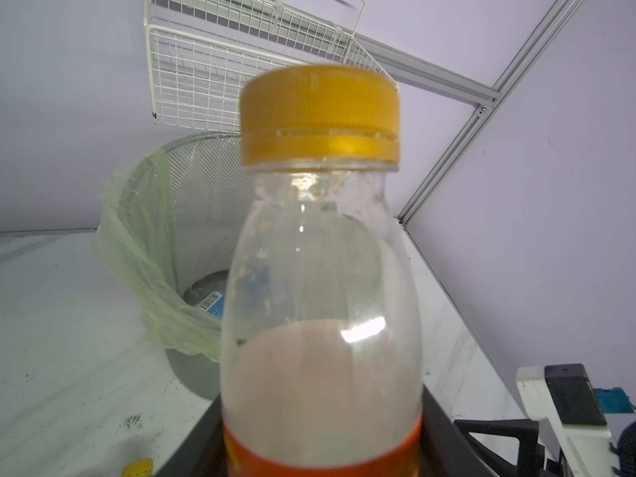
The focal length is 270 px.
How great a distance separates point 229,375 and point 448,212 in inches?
32.42

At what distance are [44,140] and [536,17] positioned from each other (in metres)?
0.883

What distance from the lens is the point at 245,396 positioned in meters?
0.061

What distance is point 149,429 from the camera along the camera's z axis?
1.188 feet

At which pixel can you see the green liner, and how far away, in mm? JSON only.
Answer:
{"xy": [136, 255], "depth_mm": 187}

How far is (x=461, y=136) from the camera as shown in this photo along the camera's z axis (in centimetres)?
69.5

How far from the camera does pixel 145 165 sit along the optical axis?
0.254 m

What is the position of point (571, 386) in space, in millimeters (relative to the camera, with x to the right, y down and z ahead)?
(183, 100, 189)

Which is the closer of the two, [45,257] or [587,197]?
[45,257]

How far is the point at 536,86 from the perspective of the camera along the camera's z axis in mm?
568

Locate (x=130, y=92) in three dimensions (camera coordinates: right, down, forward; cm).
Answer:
(-26.2, -19.2, 38.1)

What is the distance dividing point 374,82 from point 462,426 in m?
0.356

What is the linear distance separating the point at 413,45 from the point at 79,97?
0.524 metres

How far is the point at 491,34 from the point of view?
51.2cm

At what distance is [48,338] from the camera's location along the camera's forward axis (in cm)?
38.3

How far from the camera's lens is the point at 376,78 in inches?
2.37

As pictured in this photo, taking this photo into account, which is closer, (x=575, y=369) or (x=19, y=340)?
(x=575, y=369)

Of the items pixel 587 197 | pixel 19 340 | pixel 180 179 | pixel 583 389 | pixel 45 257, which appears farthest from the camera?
pixel 587 197

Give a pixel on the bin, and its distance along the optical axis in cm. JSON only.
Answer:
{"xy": [198, 173], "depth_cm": 32.8}

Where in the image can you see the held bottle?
(319, 309)
